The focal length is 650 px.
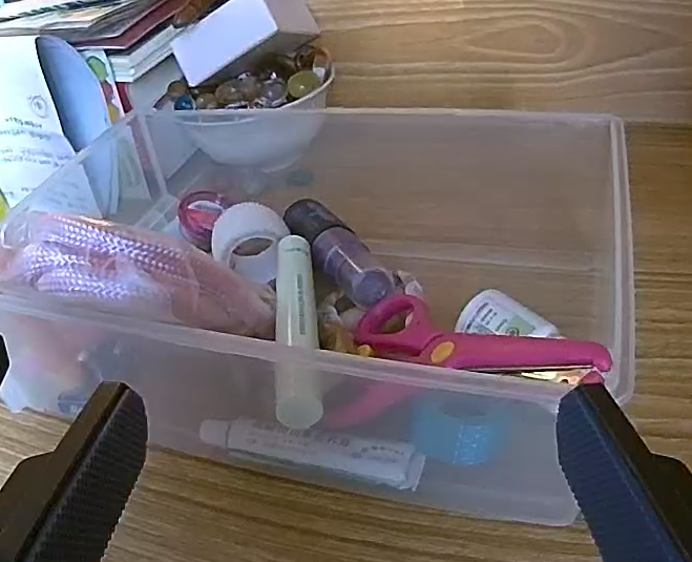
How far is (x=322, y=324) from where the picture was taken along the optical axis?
0.261 m

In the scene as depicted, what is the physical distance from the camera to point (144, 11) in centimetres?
36.3

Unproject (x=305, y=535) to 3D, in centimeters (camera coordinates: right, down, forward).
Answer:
(-1.4, 8.8, 21.3)

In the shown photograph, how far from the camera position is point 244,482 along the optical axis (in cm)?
23.4

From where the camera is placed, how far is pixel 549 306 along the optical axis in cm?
28.2

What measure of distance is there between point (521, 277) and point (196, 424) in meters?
0.163

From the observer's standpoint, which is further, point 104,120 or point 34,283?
point 104,120

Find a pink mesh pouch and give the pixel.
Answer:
(130, 268)

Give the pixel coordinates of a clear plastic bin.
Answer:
(619, 247)

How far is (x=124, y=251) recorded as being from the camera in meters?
0.194

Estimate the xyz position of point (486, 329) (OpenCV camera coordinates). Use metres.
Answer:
(0.051, 0.018, 0.235)

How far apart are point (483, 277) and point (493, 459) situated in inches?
5.40

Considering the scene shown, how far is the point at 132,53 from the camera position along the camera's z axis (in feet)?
1.203

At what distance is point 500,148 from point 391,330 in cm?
9.8

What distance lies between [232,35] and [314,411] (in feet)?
0.867

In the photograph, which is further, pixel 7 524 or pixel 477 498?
pixel 477 498

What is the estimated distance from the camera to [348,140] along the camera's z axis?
1.005 ft

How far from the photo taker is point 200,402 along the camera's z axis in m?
0.212

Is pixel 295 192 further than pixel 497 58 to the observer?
No
